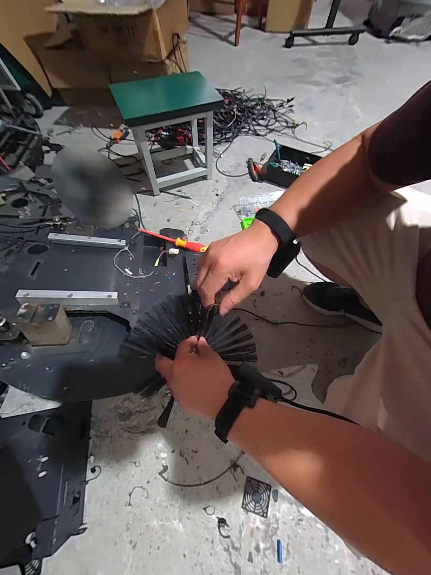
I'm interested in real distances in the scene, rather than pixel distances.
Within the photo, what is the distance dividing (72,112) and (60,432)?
167.7cm

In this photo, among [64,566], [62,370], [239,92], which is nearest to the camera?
[62,370]

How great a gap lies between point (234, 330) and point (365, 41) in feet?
8.637

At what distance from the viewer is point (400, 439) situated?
24.5 cm

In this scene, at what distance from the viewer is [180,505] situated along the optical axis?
479 mm

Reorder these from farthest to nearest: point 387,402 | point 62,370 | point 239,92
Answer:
point 239,92 > point 62,370 > point 387,402

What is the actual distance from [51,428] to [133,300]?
336 mm

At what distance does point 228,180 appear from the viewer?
964 mm

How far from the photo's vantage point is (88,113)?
124.5 cm

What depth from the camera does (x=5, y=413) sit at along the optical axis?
0.565 m

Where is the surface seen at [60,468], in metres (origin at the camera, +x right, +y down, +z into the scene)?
(-0.340, 0.395, 0.446)

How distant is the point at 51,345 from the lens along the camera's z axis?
41.7cm

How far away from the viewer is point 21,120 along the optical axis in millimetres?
956

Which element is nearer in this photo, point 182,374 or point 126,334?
point 182,374

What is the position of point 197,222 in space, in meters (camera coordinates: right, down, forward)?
(-0.076, -0.270, 0.851)

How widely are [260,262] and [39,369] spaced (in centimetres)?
45.3

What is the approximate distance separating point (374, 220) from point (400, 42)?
2542 mm

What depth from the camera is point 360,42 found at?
1596 mm

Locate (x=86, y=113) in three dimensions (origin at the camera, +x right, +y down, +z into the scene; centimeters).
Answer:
(-79.0, -106.8, 124.6)

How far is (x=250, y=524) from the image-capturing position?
1.529ft

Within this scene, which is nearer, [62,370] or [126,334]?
[62,370]

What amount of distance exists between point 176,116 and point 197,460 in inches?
40.53

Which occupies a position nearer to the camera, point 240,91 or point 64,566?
point 64,566
